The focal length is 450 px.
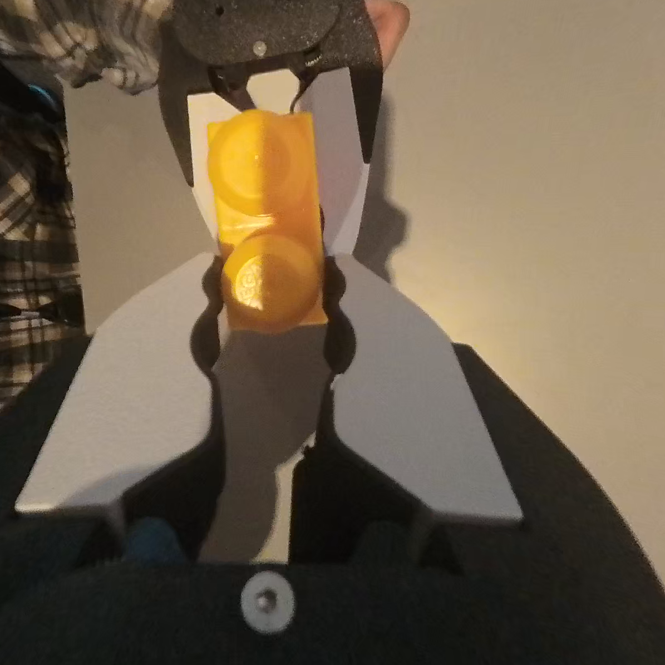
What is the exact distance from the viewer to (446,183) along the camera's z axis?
1.041ft

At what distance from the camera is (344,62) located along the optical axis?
0.590 feet

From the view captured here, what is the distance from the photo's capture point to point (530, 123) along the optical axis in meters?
0.306

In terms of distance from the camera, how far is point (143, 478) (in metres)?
0.065

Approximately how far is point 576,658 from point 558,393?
1.000 feet

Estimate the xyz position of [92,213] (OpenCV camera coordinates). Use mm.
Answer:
(-205, -102, 347)

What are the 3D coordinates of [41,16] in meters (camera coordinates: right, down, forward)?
(-0.196, -0.213, 0.259)

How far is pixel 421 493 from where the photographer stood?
69mm

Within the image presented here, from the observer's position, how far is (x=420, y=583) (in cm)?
5.6

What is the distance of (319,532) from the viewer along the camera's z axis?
36.0 cm

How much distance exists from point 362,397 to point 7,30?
1.257ft

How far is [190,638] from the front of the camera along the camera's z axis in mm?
48

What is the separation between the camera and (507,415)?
0.276 ft

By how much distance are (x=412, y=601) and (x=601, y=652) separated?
0.021 metres

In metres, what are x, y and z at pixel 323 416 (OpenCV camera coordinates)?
(-0.003, 0.014, 0.080)
